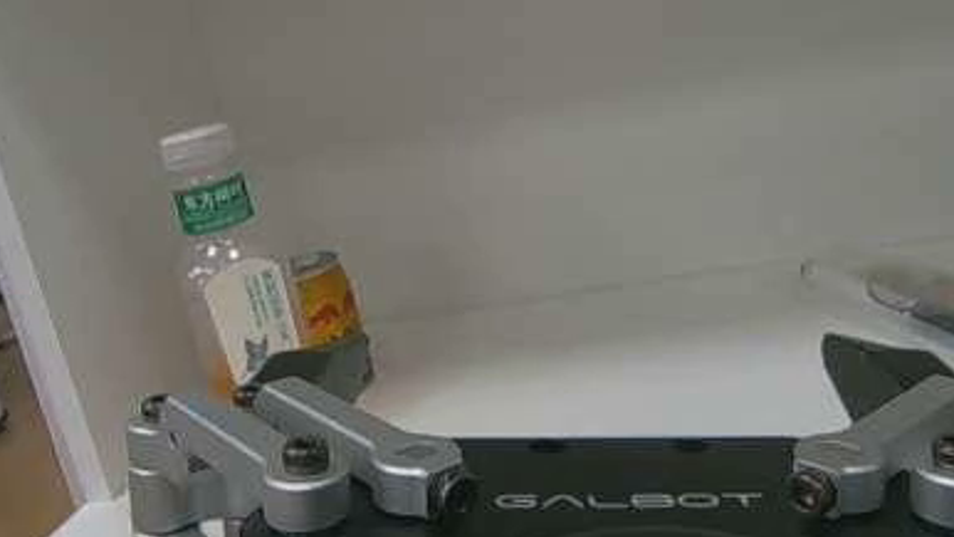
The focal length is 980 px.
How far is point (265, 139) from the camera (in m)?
0.749
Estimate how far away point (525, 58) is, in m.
0.699
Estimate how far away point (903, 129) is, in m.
0.663
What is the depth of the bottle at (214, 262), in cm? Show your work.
Actual size ≈ 4.4 cm
Edge pixels: (181, 270), (260, 251)
Apparent size = √((260 - 181)² + (270 - 251)²) = 81 px
Depth = focal length · actual size / apparent size = 980 · 4.4 / 81 = 53.2 cm
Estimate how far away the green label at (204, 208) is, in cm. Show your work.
Actual size ≈ 3.9 cm
Edge pixels: (178, 217), (249, 195)
Apparent size = √((249 - 178)² + (217 - 195)²) = 74 px
Depth = focal length · actual size / apparent size = 980 · 3.9 / 74 = 51.6 cm
